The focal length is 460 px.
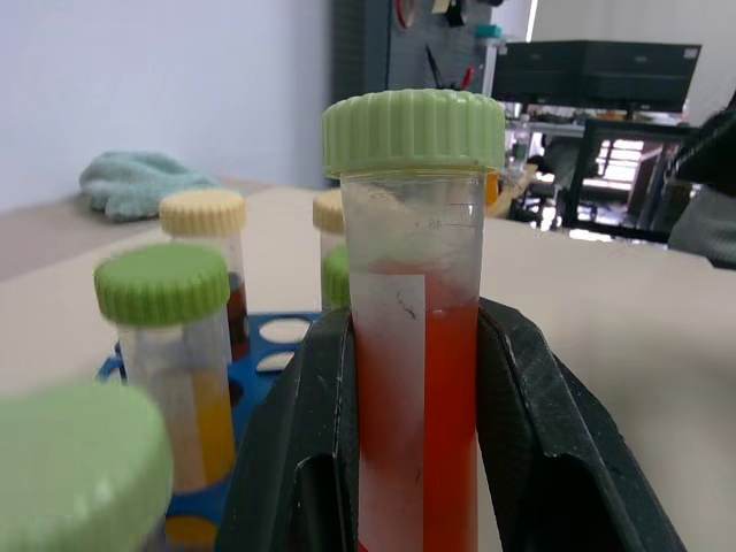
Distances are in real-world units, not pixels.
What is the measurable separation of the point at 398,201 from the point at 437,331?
0.076ft

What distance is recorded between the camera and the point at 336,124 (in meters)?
0.076

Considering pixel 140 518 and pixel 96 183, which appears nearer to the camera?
pixel 140 518

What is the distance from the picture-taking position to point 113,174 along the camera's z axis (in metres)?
0.532

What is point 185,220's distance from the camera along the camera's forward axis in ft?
0.590

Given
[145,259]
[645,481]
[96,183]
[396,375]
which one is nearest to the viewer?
[645,481]

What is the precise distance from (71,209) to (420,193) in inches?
24.18

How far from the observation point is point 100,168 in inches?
21.16

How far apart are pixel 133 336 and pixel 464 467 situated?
94 millimetres

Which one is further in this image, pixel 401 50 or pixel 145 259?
pixel 401 50

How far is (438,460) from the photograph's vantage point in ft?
0.272

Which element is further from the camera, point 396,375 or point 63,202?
point 63,202

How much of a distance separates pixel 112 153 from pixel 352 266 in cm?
59.8

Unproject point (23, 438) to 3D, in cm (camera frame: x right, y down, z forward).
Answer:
(-4.9, 2.3, 6.4)

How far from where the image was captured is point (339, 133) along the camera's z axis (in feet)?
0.248

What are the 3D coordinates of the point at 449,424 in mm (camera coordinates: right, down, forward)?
(15, 27, 82)

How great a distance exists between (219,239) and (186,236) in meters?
0.013

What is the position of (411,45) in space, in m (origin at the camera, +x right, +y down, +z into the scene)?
(0.094, -0.526, 1.008)

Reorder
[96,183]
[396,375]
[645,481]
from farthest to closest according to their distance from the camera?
[96,183] > [396,375] > [645,481]

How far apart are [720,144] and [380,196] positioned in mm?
146

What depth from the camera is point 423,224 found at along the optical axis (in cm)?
7.5

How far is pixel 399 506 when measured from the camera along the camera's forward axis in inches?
3.38

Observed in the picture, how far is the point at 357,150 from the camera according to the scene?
0.074m
